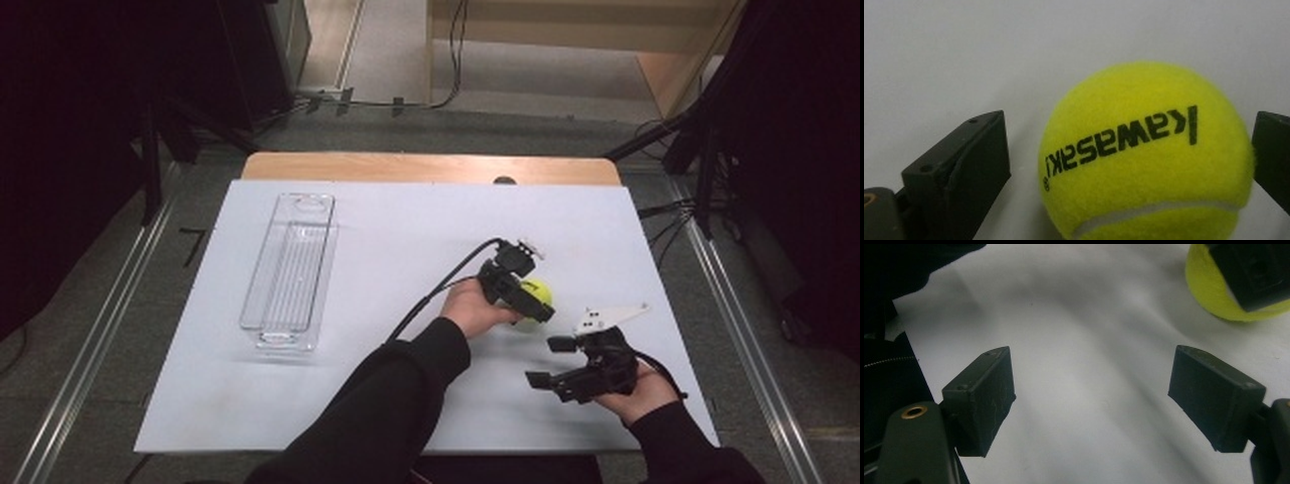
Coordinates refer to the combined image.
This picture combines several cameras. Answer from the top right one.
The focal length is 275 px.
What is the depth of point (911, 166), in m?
0.06
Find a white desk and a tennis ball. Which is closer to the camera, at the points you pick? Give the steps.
White desk: at (960, 33), depth ≈ 12.2 cm
Tennis ball: at (1148, 163), depth ≈ 5.3 cm
Depths: 5.3 < 12.2
Answer: tennis ball
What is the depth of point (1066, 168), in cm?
6.1
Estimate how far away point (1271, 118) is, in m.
0.09
